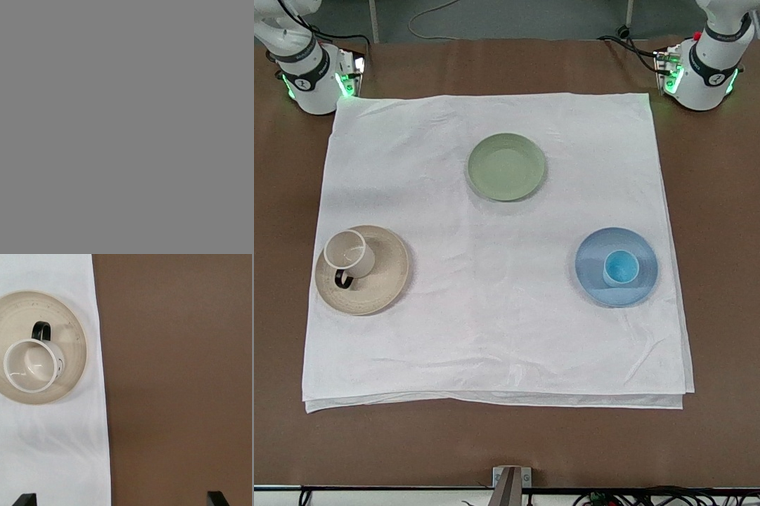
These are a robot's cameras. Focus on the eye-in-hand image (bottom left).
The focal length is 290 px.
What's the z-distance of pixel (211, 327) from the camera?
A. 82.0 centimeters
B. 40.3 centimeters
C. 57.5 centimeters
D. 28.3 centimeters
C
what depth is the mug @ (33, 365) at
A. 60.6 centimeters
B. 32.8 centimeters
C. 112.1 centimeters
A
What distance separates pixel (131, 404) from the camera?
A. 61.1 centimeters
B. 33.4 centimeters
A
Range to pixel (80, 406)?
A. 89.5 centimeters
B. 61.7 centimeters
B
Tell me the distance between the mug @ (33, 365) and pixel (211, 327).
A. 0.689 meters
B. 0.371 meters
B
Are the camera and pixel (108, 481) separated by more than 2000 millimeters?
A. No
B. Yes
A
